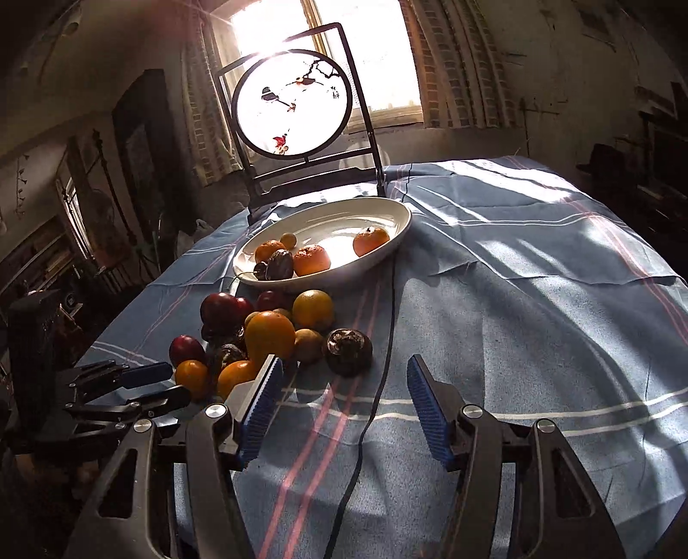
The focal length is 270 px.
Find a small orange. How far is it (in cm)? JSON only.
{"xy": [311, 259], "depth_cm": 29.2}
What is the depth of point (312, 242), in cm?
40.6
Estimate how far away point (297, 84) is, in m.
0.484
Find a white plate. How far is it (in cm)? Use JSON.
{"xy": [330, 225], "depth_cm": 43.5}
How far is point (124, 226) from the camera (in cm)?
165.2
